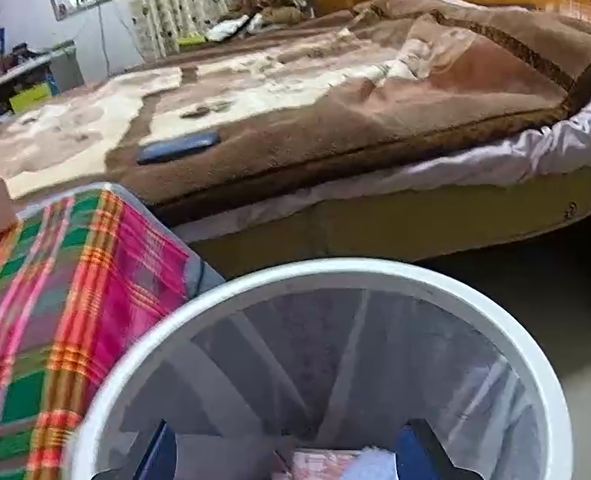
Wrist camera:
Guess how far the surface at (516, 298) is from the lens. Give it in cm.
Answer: 93.1cm
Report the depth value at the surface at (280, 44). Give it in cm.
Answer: 152.5cm
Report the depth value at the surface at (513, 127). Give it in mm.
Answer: 663mm
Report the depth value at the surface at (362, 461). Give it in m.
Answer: 0.241m
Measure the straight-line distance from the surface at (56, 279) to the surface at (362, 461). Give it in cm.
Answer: 28.0cm
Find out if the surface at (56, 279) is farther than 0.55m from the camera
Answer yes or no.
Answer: no
